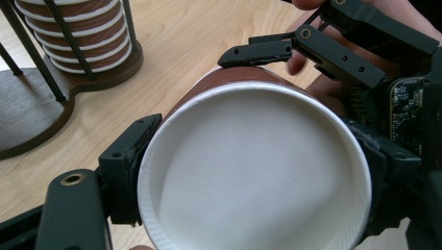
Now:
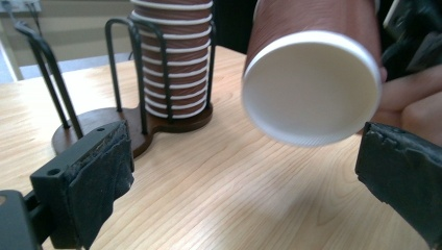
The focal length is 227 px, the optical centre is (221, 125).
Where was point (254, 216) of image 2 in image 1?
hidden
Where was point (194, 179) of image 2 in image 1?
hidden
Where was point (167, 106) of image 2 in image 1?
[79, 60]
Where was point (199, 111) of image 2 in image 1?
[125, 58]
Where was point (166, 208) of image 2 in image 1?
hidden
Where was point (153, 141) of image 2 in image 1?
[76, 105]
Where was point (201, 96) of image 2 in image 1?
[123, 37]
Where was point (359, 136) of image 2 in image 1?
hidden
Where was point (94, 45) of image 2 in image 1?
out of view
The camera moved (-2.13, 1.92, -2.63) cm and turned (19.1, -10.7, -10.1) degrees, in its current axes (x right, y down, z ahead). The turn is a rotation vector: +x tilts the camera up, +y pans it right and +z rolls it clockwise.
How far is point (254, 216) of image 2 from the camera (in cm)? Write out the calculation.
Same point in image 1: hidden, so can't triangulate
Estimated depth ≈ 20.2 cm
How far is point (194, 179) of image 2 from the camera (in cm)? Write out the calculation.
Same point in image 1: hidden, so can't triangulate
Estimated depth ≈ 23.2 cm
